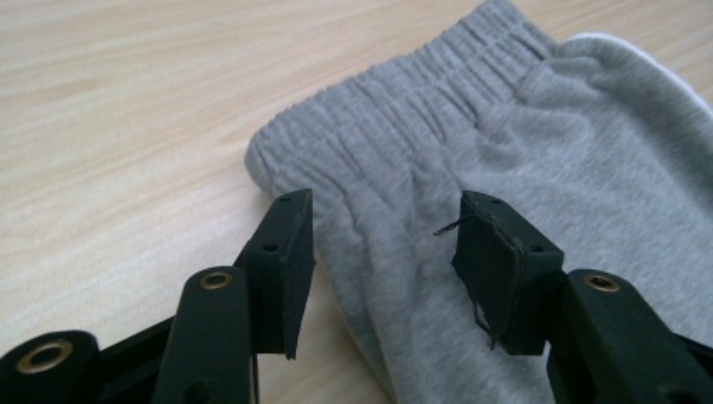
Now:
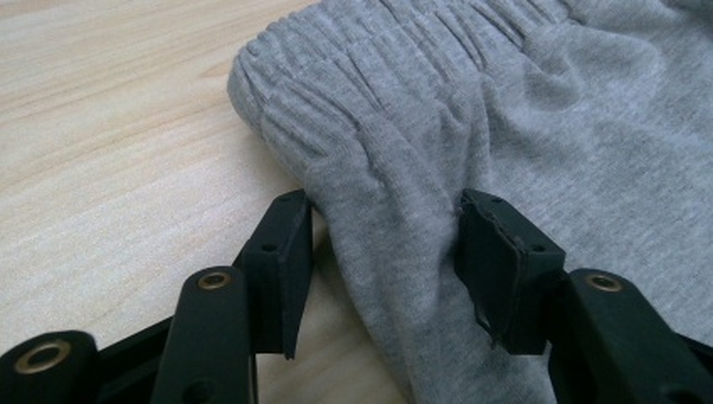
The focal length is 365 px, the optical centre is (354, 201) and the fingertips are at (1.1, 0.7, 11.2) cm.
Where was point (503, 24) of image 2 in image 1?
[461, 103]
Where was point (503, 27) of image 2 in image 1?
[461, 106]
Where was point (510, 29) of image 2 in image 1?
[466, 107]
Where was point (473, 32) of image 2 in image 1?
[436, 113]
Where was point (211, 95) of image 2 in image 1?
[229, 158]
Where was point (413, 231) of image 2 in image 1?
[387, 273]
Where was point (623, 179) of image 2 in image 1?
[555, 231]
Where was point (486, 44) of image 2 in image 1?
[446, 122]
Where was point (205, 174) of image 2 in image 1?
[226, 225]
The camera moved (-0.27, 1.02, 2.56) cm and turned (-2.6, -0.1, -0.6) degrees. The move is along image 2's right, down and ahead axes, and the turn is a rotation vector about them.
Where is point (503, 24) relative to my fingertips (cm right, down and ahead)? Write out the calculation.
In image 1: (461, 103)
Lens distortion: small
Corrected for the turn = (461, 103) rotated by (2.6, 0.1, 0.6) degrees = (464, 86)
Shift in y = 86 - 24 = 62 px
Pixels from centre = 86 - 201 = -115 px
Depth = (focal length · move down - pixels from centre · move ahead) / shift = (365 · 1.02 - (-115) · 2.56) / 62 = (372.3 - (-294.4)) / 62 = 666.7 / 62 = 10.8 cm
Right of the camera = (x - centre x) · depth / focal length = (503 - 354) · 10.8 / 365 = 4.4 cm
Down from the camera = (y - centre y) · depth / focal length = (24 - 201) · 10.8 / 365 = -5.2 cm
From the fingertips = (right, down, depth) - fingertips = (4.4, -5.2, 10.8) - (1.1, 0.7, 11.2) = (3.3, -5.9, -0.4) cm
Between the fingers? no
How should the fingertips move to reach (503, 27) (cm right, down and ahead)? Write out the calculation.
In image 1: (461, 106)
Lens distortion: small
Corrected for the turn = (461, 106) rotated by (2.6, 0.1, 0.6) degrees = (464, 89)
Shift in y = 89 - 27 = 62 px
Pixels from centre = 89 - 201 = -112 px
Depth = (focal length · move down - pixels from centre · move ahead) / shift = (365 · 1.02 - (-112) · 2.56) / 62 = (372.3 - (-286.72)) / 62 = 659.02 / 62 = 10.6 cm
Right of the camera = (x - centre x) · depth / focal length = (503 - 354) · 10.6 / 365 = 4.3 cm
Down from the camera = (y - centre y) · depth / focal length = (27 - 201) · 10.6 / 365 = -5.1 cm
From the fingertips = (right, down, depth) - fingertips = (4.3, -5.1, 10.6) - (1.1, 0.7, 11.2) = (3.2, -5.8, -0.6) cm
Between the fingers? no
